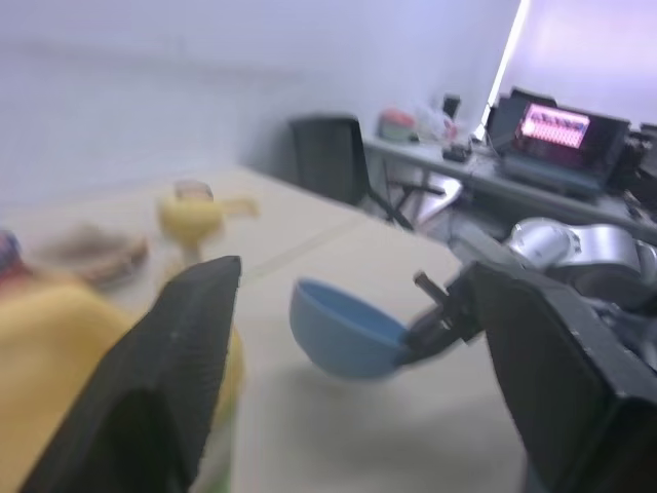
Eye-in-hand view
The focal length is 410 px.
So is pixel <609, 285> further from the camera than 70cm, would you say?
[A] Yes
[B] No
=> [B] No
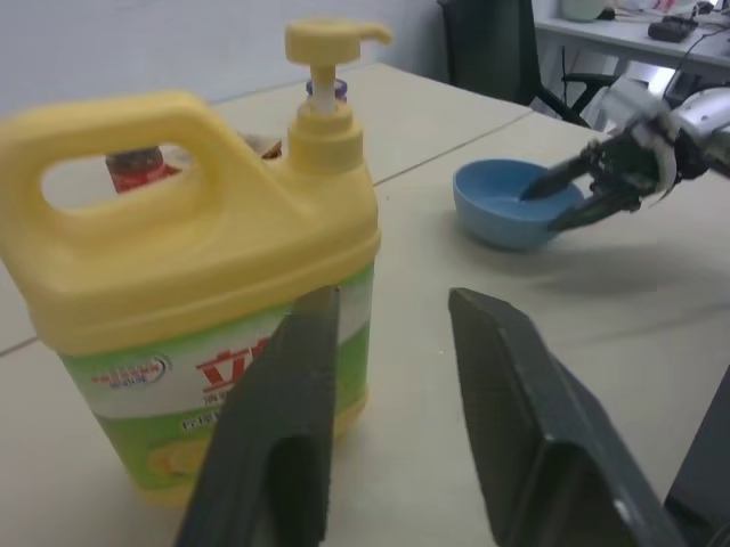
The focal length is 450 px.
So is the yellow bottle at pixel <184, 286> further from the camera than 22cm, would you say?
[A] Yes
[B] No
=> [B] No
